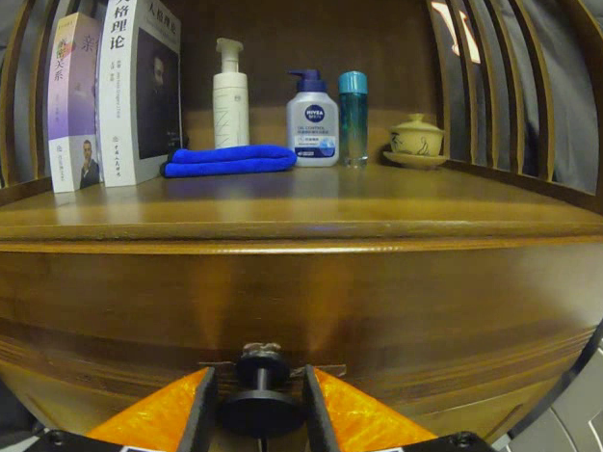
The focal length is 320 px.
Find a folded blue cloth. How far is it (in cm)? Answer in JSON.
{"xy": [229, 155], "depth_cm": 29.9}
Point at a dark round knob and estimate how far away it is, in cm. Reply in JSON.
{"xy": [261, 412], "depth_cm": 11.5}
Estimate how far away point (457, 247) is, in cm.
12.1
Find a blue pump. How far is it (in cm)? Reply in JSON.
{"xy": [312, 124], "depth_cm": 32.9}
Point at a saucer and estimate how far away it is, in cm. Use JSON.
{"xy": [415, 161], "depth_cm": 34.6}
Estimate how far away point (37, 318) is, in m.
0.143
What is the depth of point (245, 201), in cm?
17.3
